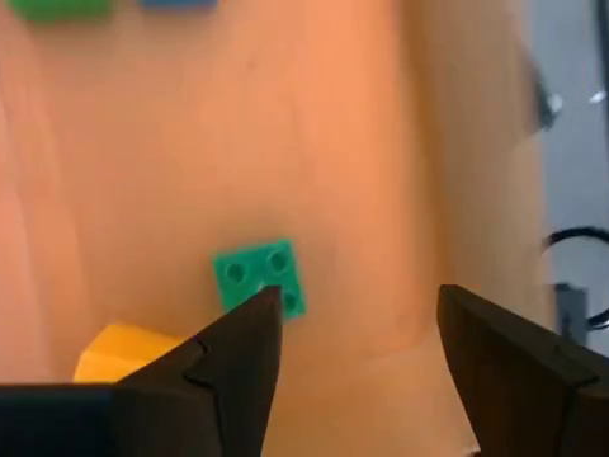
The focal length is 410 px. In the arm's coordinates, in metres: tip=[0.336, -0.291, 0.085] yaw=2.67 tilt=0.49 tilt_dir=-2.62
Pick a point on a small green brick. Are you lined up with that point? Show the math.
Small green brick: pixel (255, 267)
Spot straight below the gripper: (298, 281)
Gap right in the image ≈ -0.021 m
Gap up in the image ≈ 0.007 m
Image right, in the arm's axes = (cos(yaw), sin(yaw)) = (cos(2.67), sin(2.67)) = (-0.891, 0.454)
Image up, in the arm's axes = (-sin(yaw), cos(yaw)) = (-0.454, -0.891)
Move = gap right × image right + gap up × image up = -0.021 × (-0.891, 0.454) + 0.007 × (-0.454, -0.891) = (0.016, -0.016) m
Goal = tip + move = (0.336, -0.291) + (0.016, -0.016) = (0.352, -0.307) m
Length of the move = √(0.016² + (-0.016)²) = 0.023 m
Lined up (within 0.02 m)? 0.023 ≥ 0.02, so no
